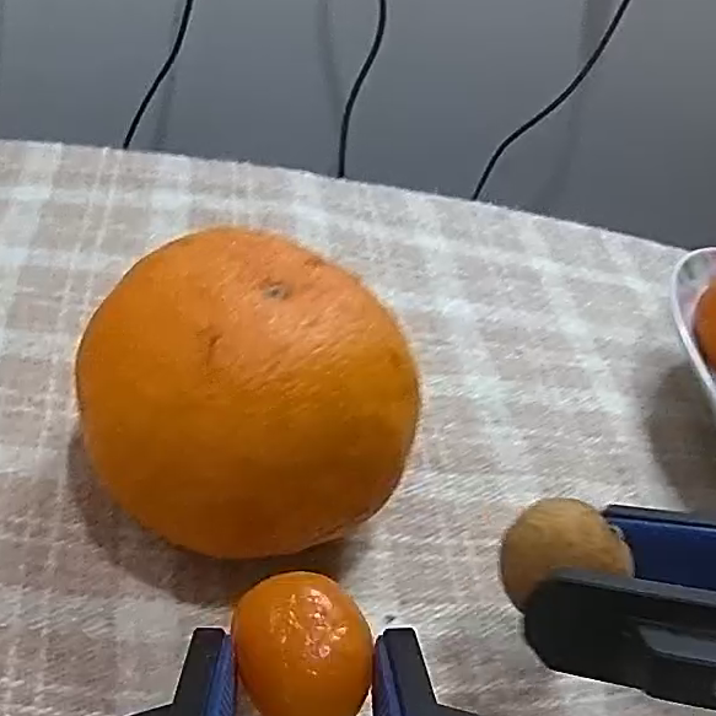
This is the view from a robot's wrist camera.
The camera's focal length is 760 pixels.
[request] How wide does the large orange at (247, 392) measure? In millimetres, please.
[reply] 68 millimetres
